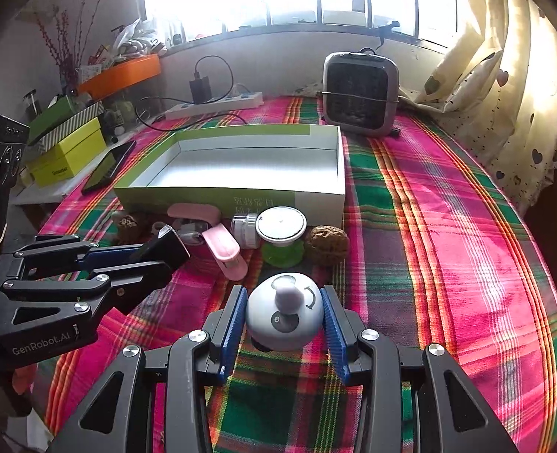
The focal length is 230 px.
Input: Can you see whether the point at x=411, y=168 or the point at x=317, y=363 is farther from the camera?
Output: the point at x=411, y=168
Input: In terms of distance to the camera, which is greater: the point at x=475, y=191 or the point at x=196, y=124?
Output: the point at x=196, y=124
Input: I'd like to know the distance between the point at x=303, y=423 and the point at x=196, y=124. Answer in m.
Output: 0.511 meters
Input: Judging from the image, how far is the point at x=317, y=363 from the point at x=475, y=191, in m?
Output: 0.288 meters
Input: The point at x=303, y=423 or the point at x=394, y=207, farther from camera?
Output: the point at x=394, y=207
